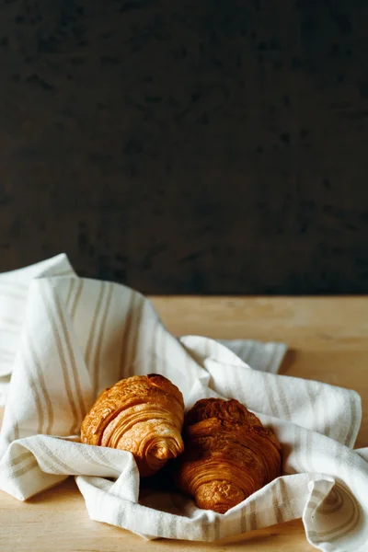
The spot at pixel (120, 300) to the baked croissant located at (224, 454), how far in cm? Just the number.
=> 33.4
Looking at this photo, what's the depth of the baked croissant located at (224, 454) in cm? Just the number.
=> 98.7
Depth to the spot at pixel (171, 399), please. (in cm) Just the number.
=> 104.2
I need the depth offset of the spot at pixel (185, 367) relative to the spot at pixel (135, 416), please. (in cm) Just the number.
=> 21.1
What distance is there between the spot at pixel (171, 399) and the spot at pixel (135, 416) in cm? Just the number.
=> 4.1
